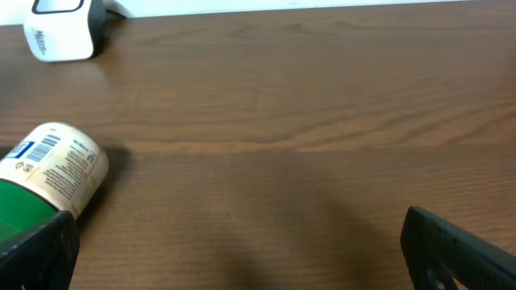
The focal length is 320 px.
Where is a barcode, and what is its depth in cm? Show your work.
Pixel: (48, 143)
Endpoints: (31, 160), (55, 136)
Apparent span = √((55 − 31)² + (160 − 136)²) = 34 px
Physical span ≈ 2.2 cm
Distance = focal length × physical span / apparent span = 320 × 2.2 / 34 = 20.7 cm
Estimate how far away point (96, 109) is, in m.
0.361
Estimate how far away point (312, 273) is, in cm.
20.7
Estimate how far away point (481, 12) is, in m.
0.494
